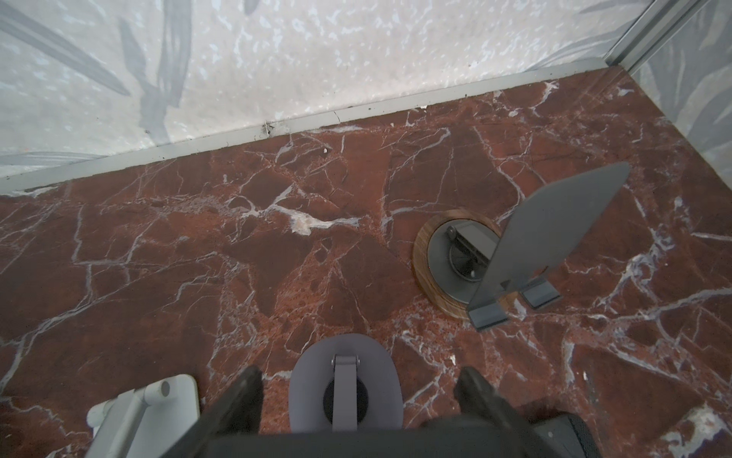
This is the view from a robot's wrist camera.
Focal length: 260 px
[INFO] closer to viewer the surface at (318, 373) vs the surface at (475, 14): the surface at (318, 373)
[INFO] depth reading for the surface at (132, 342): 8 inches
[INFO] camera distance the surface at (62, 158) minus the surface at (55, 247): 2 inches
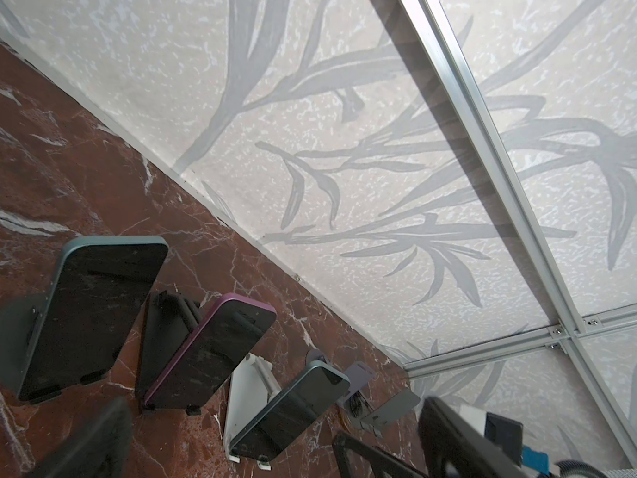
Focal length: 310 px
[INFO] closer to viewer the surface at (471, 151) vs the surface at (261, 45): the surface at (261, 45)
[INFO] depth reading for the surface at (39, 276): 11 inches
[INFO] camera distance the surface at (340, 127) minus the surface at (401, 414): -4 inches
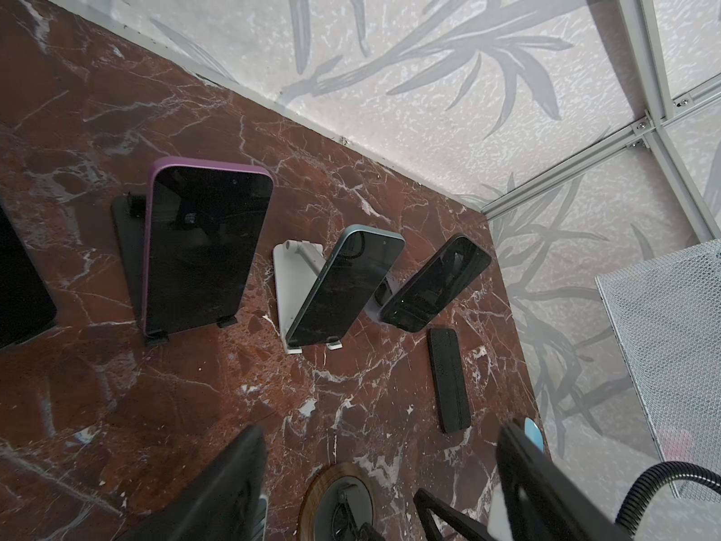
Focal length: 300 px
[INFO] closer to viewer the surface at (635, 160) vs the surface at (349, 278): the surface at (349, 278)
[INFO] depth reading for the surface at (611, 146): 24 inches
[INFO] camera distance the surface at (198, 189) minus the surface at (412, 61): -10 inches
